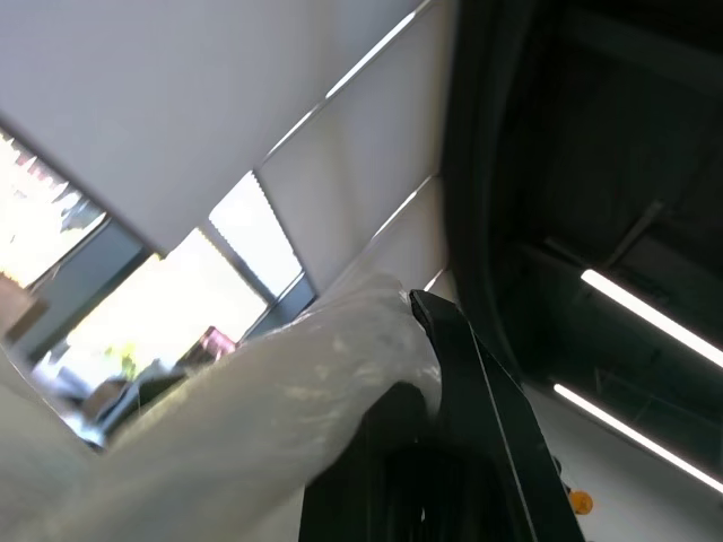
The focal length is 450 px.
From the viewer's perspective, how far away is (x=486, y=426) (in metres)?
0.063

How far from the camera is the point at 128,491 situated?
76 mm

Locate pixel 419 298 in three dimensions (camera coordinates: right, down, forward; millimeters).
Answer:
(10, 5, 82)

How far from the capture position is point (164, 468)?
0.251ft

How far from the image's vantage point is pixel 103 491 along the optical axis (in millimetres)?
77

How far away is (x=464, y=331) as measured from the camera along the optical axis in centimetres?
7.5

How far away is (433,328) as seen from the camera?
0.076 metres

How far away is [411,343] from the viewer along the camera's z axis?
73 millimetres

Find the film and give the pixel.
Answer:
(293, 408)

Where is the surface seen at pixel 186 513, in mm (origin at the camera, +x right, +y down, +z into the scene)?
(-30, 41, 74)

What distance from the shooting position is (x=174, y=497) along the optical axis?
0.074 m
